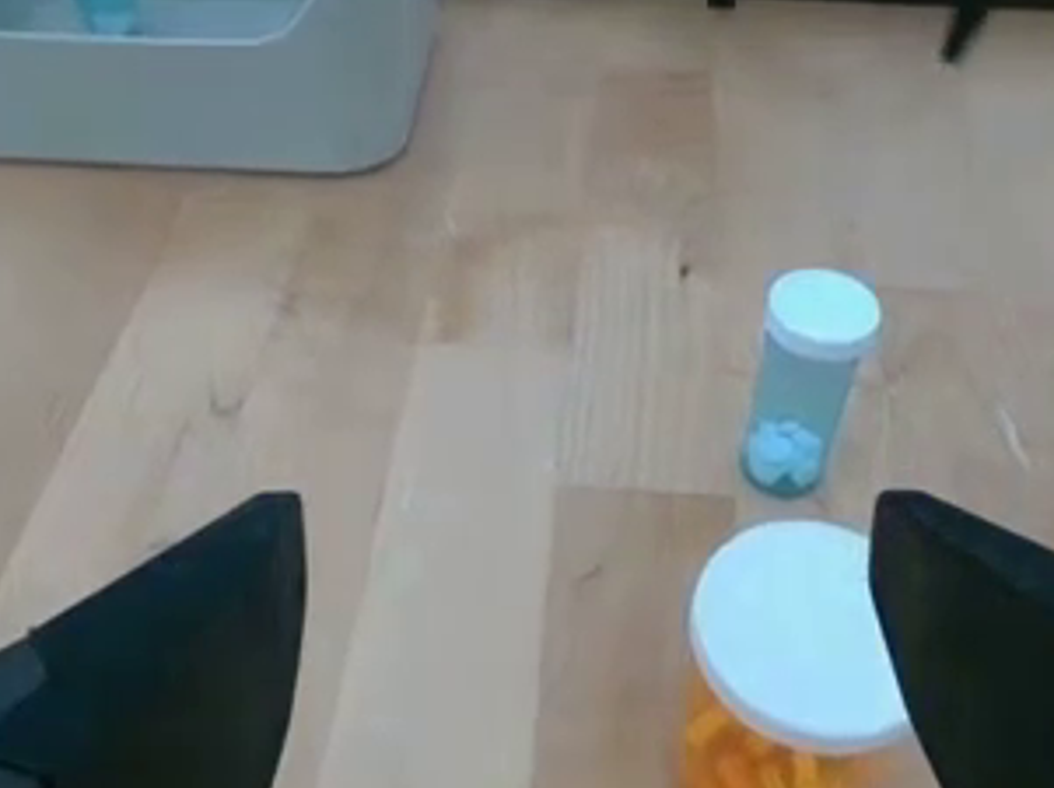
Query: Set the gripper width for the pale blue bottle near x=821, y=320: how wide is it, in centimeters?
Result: 2.2 centimeters
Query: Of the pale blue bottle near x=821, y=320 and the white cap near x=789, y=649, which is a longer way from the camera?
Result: The pale blue bottle is the more distant one.
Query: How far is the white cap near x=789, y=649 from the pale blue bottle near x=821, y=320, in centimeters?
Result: 9.4 centimeters
